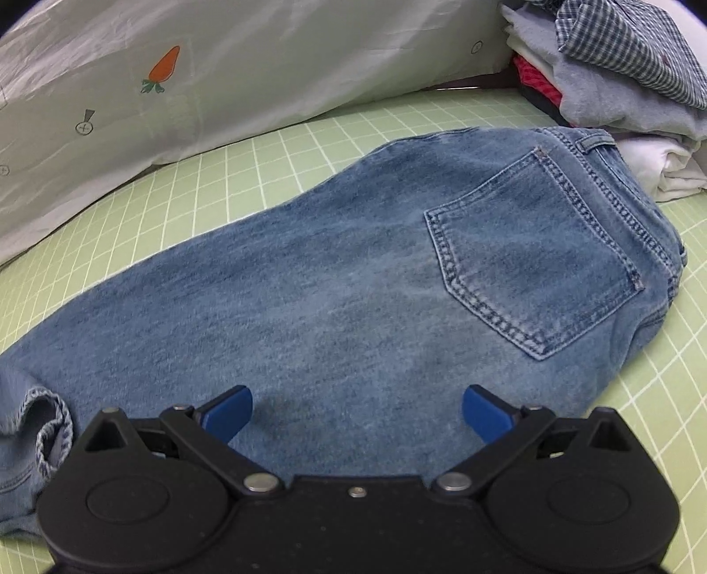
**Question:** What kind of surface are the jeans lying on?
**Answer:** They are lying on a light green surface with a grid of pale lines.

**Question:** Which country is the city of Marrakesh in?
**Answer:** Marrakesh is in Morocco.

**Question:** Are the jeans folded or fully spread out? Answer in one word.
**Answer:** Folded

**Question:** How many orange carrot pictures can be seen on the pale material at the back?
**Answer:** Just one

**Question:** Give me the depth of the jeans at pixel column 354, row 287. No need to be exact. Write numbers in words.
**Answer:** nineteen centimetres

